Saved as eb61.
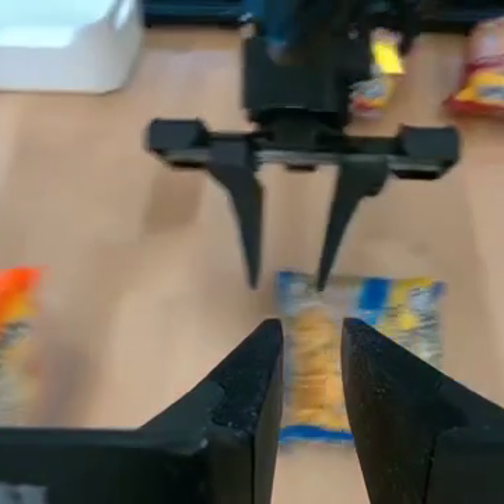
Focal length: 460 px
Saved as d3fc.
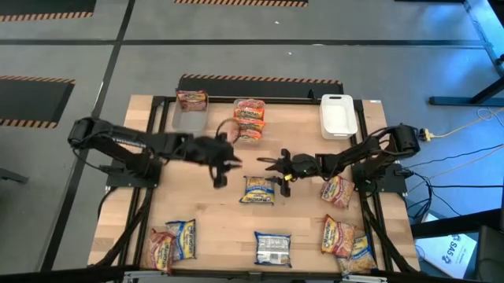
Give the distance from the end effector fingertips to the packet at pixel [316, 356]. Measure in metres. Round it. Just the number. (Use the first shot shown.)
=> 0.19
